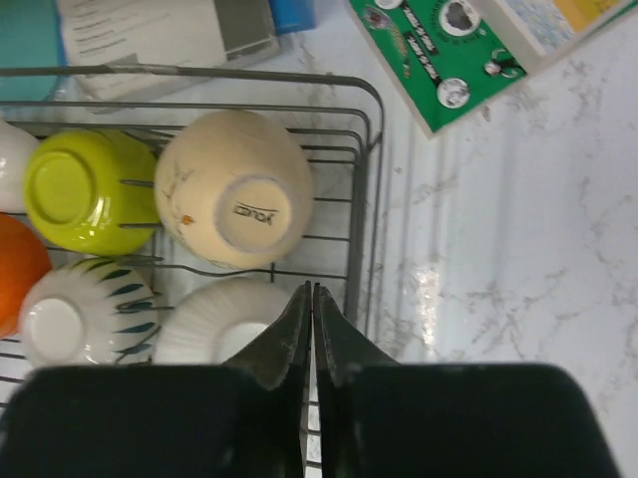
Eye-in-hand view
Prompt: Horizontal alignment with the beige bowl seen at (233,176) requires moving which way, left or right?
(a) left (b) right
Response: (a) left

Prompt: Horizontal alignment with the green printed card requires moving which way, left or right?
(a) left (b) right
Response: (b) right

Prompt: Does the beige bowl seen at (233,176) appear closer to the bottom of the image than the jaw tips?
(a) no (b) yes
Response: (a) no

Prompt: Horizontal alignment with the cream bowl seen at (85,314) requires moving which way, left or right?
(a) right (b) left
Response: (b) left

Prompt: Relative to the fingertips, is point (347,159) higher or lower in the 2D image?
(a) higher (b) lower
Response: (a) higher

